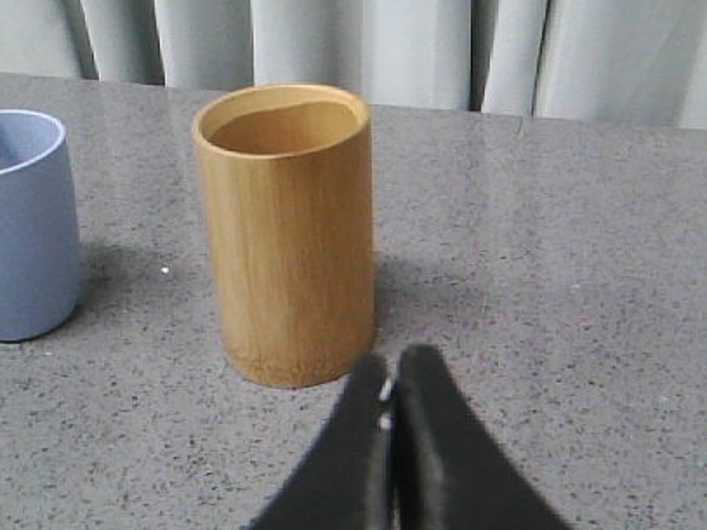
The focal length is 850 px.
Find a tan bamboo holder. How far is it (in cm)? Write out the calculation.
Location: (310, 266)
Endpoints: (281, 85), (286, 384)
Span in pixels = √((286 - 281)² + (384 - 85)²) = 299 px
True span ≈ 14.6 cm
Depth = focal length × true span / span in pixels = 850 × 14.6 / 299 = 41.5 cm
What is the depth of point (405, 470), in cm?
9.2
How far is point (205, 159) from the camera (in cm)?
36.6
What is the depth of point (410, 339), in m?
0.451
